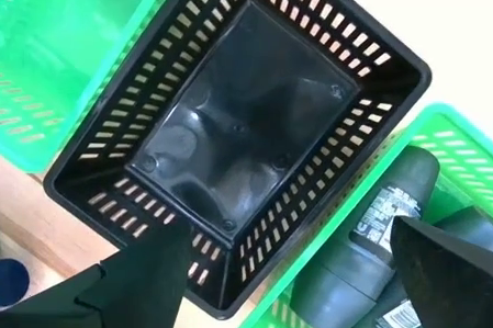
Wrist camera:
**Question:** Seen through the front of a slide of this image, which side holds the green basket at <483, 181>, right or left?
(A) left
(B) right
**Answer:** (B)

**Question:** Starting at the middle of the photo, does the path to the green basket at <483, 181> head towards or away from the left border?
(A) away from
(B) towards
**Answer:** (A)

